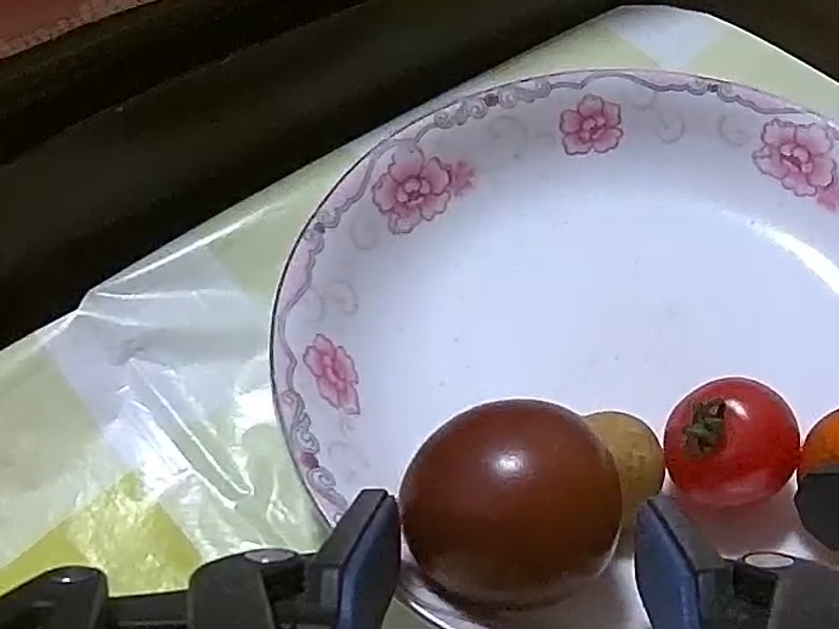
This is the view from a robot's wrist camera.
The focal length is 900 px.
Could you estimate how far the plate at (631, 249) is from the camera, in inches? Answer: 10.0 in
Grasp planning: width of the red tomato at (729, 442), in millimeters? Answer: 30 mm
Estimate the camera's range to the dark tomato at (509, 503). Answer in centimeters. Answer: 15.1 cm
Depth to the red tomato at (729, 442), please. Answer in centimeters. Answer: 18.3 cm
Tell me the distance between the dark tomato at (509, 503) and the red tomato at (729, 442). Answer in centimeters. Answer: 5.6 cm
